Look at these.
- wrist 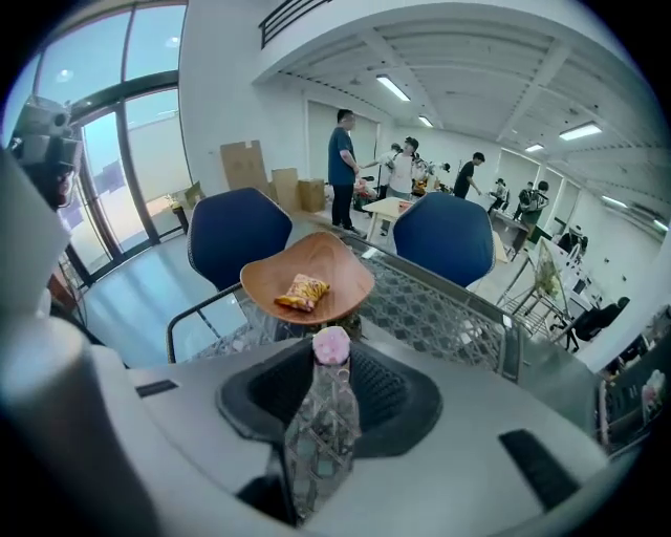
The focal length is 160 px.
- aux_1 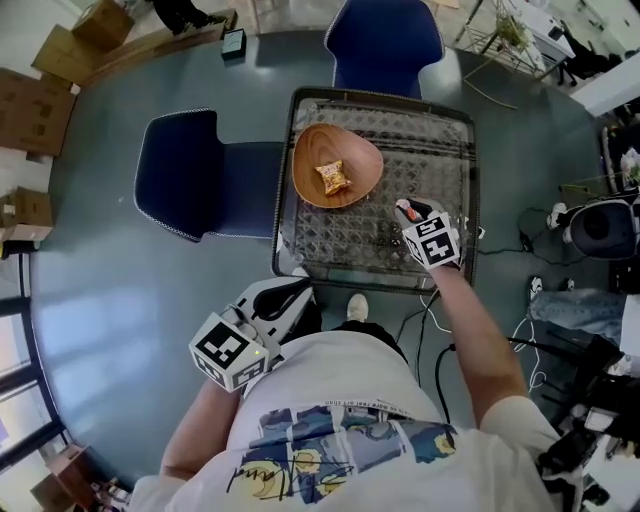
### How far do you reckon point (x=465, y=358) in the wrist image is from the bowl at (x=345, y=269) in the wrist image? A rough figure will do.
318 millimeters

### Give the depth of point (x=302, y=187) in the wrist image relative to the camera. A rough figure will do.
3331 millimeters

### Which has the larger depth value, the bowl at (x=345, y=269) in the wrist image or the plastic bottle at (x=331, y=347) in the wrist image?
the bowl

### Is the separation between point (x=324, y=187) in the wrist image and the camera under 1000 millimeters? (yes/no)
no

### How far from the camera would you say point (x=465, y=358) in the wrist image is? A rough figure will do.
231 millimeters

